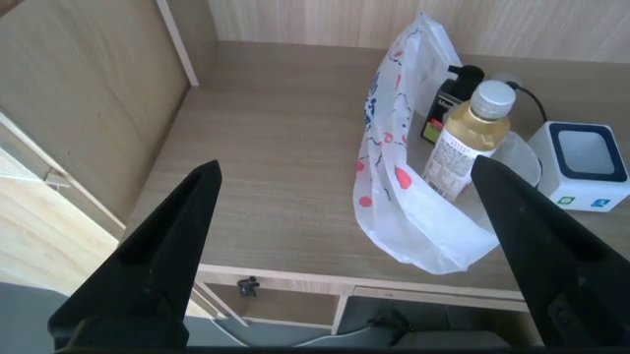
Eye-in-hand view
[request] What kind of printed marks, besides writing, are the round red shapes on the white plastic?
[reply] Dots
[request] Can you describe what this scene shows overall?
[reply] Two black gripper fingers reach over a light wood-look surface with panels around it. Toward the right are a white plastic bag, a couple of bottles and a small white cube-shaped device. The left part of the surface is mostly empty.
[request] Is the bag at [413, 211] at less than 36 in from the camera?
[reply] Yes.
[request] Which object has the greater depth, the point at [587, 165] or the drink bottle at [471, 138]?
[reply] The point at [587, 165].
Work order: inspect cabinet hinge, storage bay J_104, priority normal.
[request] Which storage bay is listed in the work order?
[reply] Bay J_104
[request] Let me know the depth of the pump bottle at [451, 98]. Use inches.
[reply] Roughly 17.3 in.
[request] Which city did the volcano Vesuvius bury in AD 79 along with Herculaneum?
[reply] Vesuvius buried the Roman city of Pompeii.
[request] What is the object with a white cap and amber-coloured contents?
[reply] It is a plastic bottle with a white label.
